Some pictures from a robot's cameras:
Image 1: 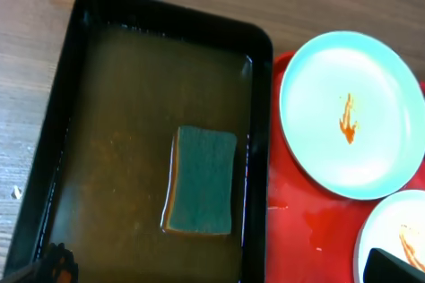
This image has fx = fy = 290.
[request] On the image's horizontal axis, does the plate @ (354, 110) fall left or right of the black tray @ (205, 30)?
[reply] right
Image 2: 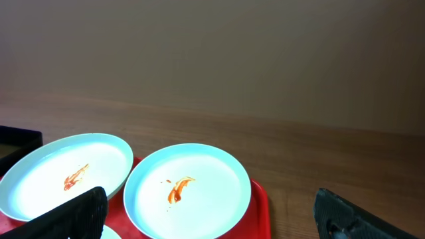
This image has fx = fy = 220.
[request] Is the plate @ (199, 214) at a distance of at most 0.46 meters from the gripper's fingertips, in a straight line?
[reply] yes
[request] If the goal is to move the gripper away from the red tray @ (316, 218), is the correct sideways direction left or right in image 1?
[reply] left
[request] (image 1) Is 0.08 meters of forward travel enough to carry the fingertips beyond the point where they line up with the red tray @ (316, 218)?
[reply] no
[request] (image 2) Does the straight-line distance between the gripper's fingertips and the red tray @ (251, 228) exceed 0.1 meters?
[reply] yes
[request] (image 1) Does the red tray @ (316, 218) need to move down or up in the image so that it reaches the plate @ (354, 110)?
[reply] up
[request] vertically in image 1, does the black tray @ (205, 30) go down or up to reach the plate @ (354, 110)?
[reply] down
